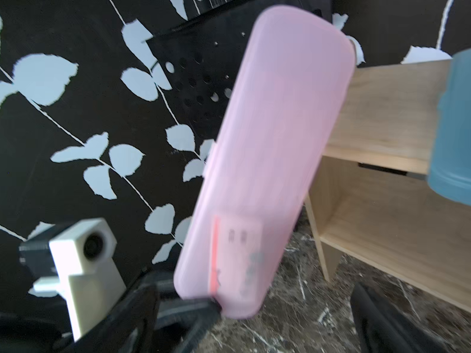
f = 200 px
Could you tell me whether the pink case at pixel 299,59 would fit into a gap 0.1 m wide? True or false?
True.

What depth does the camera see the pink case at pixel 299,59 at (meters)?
Approximately 0.114 m.

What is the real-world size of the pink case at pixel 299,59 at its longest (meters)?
Approximately 0.186 m.

